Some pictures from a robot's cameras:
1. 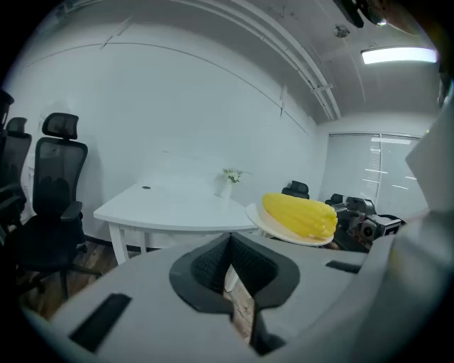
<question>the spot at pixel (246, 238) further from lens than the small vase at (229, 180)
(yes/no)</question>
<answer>no</answer>
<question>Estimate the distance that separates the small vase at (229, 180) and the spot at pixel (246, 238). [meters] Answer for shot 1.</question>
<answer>0.96 m</answer>
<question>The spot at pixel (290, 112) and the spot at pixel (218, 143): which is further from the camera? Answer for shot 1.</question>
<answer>the spot at pixel (290, 112)</answer>
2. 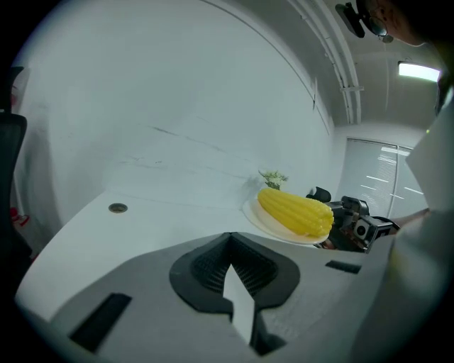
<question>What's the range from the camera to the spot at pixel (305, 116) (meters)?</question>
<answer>0.93 m</answer>
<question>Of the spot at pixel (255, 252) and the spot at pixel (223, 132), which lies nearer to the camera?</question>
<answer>the spot at pixel (255, 252)</answer>
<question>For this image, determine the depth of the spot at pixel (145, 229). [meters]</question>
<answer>0.26 m</answer>
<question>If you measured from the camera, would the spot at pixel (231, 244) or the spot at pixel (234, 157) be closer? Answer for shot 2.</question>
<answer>the spot at pixel (231, 244)</answer>
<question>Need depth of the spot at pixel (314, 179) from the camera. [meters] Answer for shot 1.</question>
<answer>2.08 m</answer>
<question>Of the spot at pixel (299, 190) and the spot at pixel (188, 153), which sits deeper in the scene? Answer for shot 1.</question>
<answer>the spot at pixel (299, 190)</answer>
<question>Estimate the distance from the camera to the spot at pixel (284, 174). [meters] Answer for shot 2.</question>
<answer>0.90 m</answer>
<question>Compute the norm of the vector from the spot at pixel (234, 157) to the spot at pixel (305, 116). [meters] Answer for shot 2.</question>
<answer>1.04 m</answer>
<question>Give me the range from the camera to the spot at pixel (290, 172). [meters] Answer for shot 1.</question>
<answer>1.72 m</answer>
